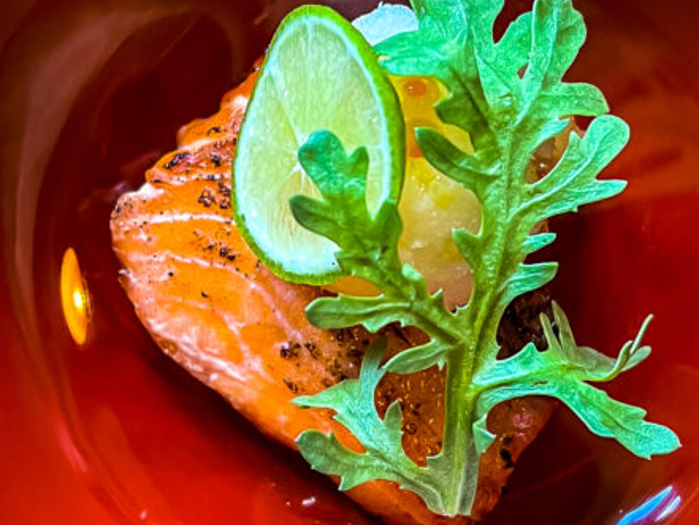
Physically, the lime slice at (303, 107) is about three centimetres in length.
The estimate for the length of the grilled salmon fillet at (275, 322) is six centimetres.
distance from the lime slice at (303, 107) to the green herb garnish at (496, 254) is roughly three centimetres
